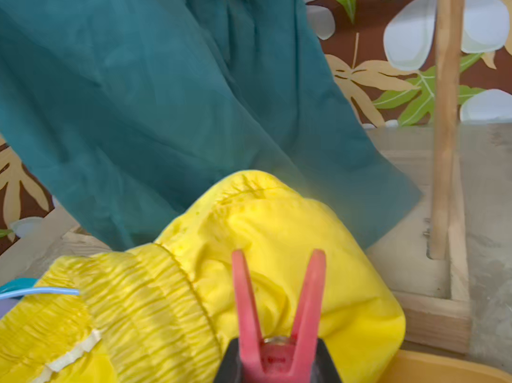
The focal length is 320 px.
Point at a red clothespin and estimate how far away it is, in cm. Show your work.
Pixel: (276, 361)
Endpoints: (240, 354), (315, 354)
Apparent span = 315 - 240 = 75 px
Actual span ≈ 1.9 cm
Distance from the camera = focal length × actual span / apparent span = 320 × 1.9 / 75 = 8.1 cm
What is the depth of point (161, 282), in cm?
17.3
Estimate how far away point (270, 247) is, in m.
0.202
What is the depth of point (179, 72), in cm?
19.5
